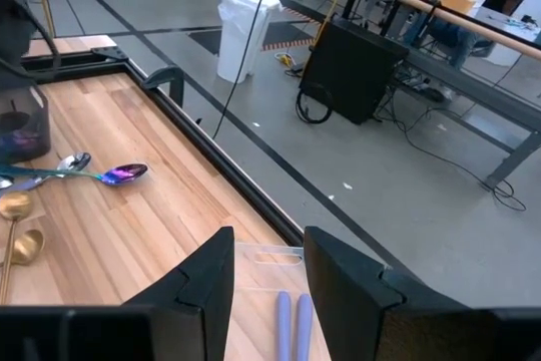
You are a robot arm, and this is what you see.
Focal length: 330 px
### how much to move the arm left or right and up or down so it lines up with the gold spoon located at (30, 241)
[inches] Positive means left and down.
10.4, 5.6

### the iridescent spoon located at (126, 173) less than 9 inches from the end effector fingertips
No

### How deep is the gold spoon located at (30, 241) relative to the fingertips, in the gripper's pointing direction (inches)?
9.3

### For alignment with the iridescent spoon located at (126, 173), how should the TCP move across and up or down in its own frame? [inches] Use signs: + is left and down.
7.2, 3.9

